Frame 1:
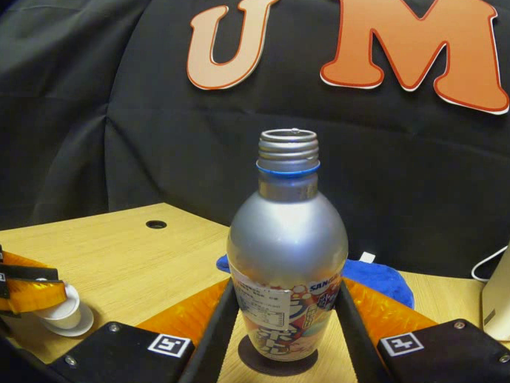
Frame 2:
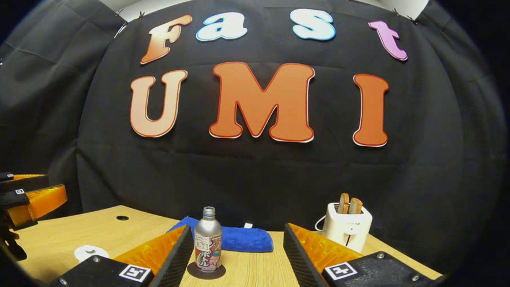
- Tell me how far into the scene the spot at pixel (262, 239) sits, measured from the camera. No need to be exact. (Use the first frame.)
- 9 centimetres
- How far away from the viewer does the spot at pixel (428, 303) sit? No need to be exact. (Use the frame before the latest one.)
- 28 centimetres
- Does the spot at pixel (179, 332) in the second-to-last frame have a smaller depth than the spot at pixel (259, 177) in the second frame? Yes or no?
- yes
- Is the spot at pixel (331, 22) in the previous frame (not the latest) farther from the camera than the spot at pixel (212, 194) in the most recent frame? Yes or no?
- no
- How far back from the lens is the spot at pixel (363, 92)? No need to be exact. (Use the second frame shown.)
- 53 centimetres
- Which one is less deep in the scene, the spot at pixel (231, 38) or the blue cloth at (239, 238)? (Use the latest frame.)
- the blue cloth at (239, 238)
